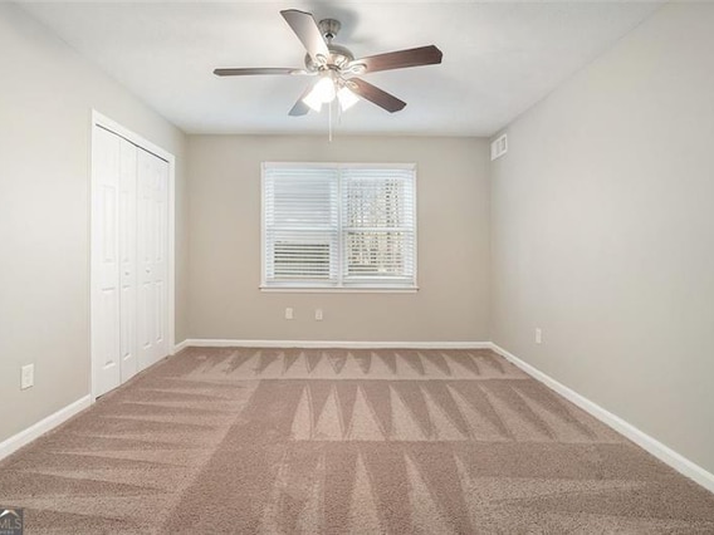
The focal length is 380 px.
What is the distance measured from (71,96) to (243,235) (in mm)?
2185

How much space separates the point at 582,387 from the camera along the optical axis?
279 cm

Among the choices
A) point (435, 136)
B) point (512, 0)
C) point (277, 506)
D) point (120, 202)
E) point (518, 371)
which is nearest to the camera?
point (277, 506)

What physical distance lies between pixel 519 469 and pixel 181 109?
395 centimetres

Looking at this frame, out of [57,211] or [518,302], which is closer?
[57,211]

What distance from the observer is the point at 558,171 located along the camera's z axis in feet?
10.2

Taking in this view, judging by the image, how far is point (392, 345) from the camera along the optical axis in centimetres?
449

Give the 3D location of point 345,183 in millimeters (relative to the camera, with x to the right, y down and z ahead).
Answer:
(-146, -991, 4510)

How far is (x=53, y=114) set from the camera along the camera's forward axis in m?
2.35

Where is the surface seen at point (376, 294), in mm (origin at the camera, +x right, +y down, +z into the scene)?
(226, 321, 4516)

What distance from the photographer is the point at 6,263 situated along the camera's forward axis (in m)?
2.00

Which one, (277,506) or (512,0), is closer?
(277,506)

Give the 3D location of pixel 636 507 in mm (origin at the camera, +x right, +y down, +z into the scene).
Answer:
(1208, 1042, 1680)

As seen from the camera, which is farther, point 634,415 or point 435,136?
point 435,136

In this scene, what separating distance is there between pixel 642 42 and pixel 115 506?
364cm

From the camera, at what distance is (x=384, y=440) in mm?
2247

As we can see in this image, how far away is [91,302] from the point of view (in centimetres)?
272

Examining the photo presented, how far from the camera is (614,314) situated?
8.15ft

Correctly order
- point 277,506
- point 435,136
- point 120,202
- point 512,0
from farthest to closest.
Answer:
point 435,136 > point 120,202 > point 512,0 > point 277,506

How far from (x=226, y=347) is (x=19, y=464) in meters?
2.47

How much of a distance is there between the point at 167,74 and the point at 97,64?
1.55ft

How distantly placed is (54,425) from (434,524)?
236 centimetres

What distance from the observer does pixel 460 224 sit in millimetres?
4551
